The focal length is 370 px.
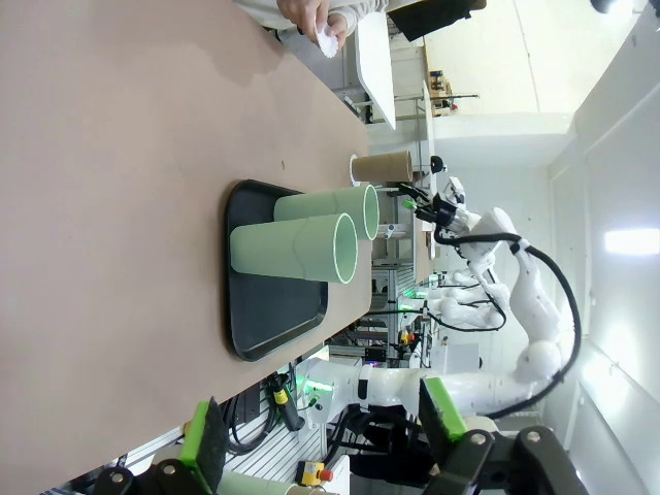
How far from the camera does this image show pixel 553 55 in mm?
2878

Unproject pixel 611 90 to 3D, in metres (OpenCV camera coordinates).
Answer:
(2.299, -1.325, 2.137)

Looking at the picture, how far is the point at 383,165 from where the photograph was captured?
0.972 meters

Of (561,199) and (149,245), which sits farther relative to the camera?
(561,199)

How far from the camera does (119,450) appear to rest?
308 millimetres

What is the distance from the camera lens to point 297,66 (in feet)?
2.202

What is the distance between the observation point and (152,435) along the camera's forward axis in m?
0.355

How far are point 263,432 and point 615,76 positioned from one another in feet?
10.679

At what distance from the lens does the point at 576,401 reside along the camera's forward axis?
2.844 metres

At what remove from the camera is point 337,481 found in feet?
3.534

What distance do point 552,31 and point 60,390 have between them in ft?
14.431

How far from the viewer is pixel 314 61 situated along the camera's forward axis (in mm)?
1471

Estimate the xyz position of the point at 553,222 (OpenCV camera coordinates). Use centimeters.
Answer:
(242.8, -35.7, 343.3)

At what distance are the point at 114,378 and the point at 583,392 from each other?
382.2 cm

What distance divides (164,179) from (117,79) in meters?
0.123

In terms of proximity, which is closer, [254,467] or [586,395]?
[254,467]

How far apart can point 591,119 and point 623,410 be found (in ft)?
8.071

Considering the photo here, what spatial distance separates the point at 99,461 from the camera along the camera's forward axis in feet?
0.923

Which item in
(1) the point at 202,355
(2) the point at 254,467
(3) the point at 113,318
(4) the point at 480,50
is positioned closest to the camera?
(3) the point at 113,318

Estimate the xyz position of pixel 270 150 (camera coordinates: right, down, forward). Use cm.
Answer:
(-8.6, -17.4, 59.4)

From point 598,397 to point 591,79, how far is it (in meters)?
3.004

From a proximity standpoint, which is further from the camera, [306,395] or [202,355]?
[306,395]

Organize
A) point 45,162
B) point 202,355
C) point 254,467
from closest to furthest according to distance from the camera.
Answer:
1. point 45,162
2. point 202,355
3. point 254,467
